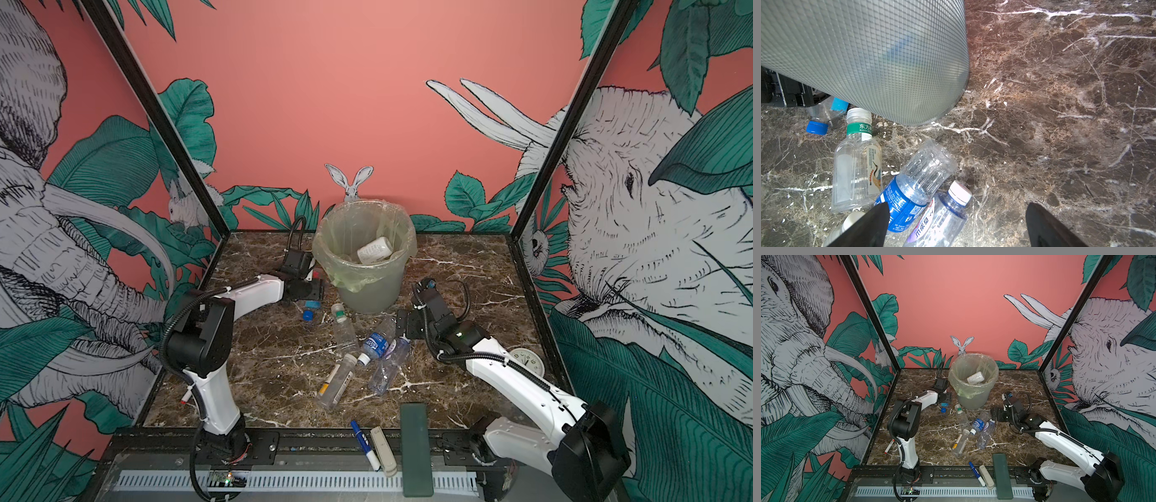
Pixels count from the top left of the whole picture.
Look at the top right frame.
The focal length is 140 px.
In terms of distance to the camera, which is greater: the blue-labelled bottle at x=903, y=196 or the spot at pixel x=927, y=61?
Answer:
The blue-labelled bottle at x=903, y=196, by depth.
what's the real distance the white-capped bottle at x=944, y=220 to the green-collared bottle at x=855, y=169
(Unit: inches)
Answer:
Roughly 6.1 inches.
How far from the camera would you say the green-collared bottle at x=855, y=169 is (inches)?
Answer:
Approximately 8.6 inches.
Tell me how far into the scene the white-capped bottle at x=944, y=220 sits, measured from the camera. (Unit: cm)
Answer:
Close to 17.9 centimeters.
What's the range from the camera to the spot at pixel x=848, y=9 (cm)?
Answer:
9.6 centimeters.
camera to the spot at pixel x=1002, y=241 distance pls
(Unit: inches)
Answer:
Roughly 8.0 inches.
